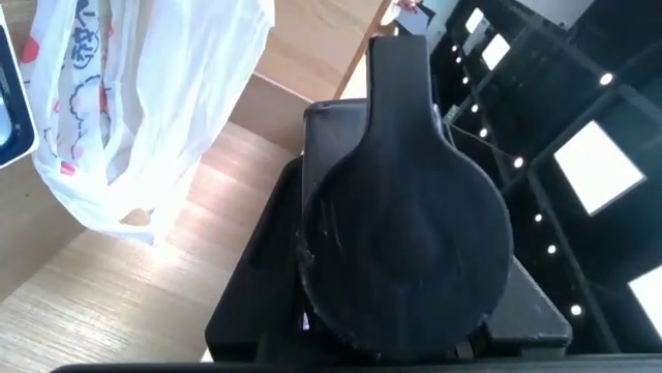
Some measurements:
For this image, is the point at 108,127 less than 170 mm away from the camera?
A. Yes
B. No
B
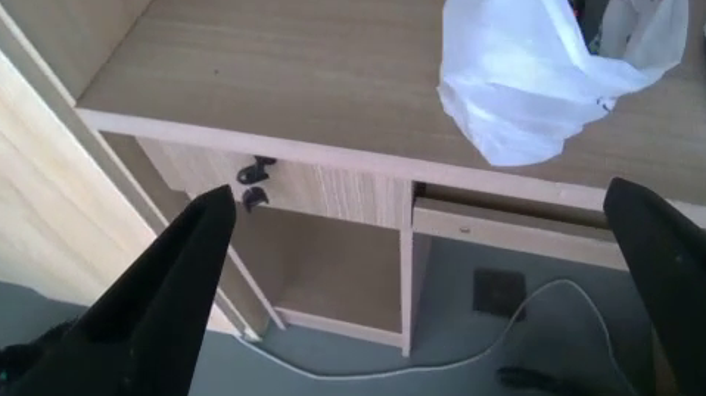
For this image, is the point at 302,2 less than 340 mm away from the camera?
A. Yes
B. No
B
